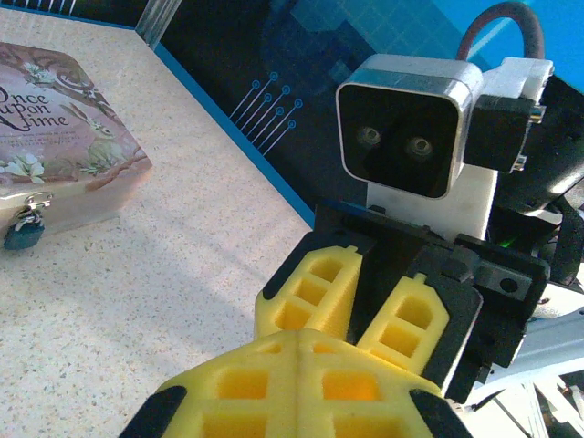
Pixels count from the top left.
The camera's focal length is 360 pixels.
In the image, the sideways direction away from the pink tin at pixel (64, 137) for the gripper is right.
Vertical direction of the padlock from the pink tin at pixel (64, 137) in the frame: down
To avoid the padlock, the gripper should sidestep right.
